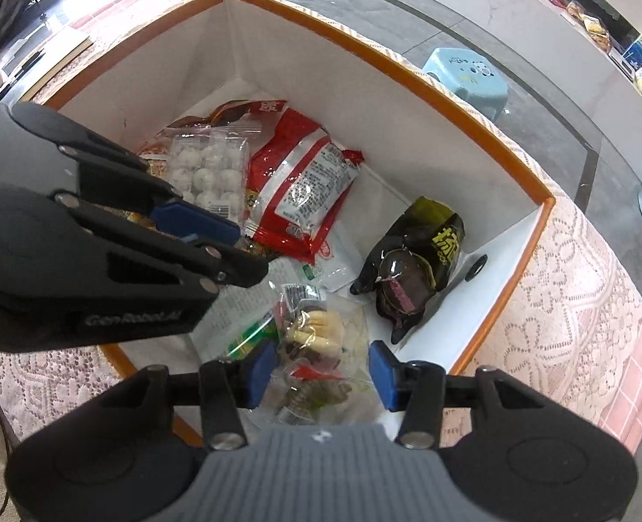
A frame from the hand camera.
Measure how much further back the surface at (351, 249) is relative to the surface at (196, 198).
Roughly 37 mm
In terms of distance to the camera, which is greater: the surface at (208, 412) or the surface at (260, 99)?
The surface at (260, 99)
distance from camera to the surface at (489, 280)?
Roughly 156 mm
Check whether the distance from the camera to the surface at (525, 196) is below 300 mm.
Yep
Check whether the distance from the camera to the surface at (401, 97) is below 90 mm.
Nope
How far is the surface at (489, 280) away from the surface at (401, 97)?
Roughly 117 mm
